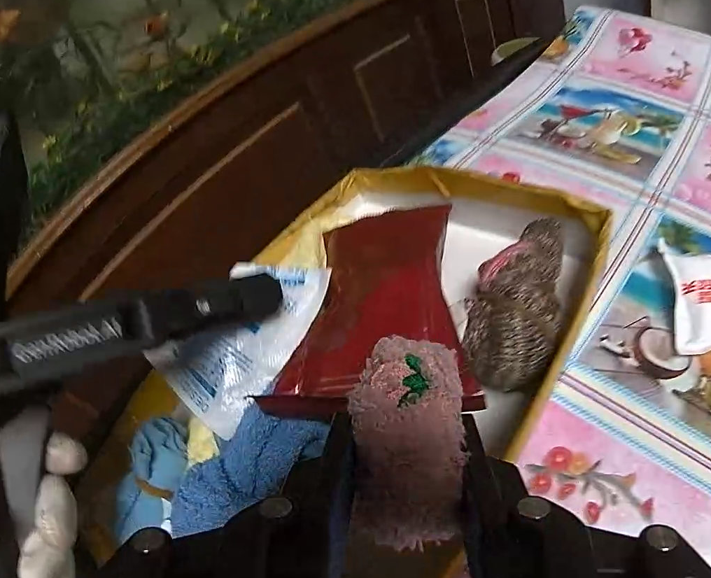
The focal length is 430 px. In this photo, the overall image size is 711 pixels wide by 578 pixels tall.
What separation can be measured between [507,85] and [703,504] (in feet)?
1.306

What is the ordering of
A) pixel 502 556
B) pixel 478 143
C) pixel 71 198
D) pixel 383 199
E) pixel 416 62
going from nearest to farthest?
1. pixel 502 556
2. pixel 383 199
3. pixel 478 143
4. pixel 71 198
5. pixel 416 62

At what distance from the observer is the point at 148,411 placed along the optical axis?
223 mm

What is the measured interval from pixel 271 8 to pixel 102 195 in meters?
0.583

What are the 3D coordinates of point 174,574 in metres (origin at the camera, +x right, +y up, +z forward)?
(-0.035, -0.052, 0.062)

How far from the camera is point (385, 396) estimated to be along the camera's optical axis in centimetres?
10.7

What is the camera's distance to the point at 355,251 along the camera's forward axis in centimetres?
22.7

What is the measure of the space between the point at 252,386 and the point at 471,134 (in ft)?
0.911

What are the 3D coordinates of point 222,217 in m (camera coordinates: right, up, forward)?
(-0.311, 0.168, 0.968)

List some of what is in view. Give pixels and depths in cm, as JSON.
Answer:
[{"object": "yellow box", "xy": [600, 254], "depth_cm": 17.3}, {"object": "pink fluffy cloth", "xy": [408, 436], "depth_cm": 10.2}, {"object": "blue towel", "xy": [240, 471], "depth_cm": 14.9}, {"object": "red pouch", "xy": [387, 303], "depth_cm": 17.5}]

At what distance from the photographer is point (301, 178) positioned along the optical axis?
1073mm

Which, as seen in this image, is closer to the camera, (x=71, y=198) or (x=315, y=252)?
(x=315, y=252)

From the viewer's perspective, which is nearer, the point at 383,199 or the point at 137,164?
the point at 383,199

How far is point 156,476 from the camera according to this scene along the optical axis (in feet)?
0.585

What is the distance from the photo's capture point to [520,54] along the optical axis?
41.1 centimetres

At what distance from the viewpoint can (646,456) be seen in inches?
5.77

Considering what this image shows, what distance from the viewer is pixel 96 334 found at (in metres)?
0.104

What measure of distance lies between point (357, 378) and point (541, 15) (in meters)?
1.592
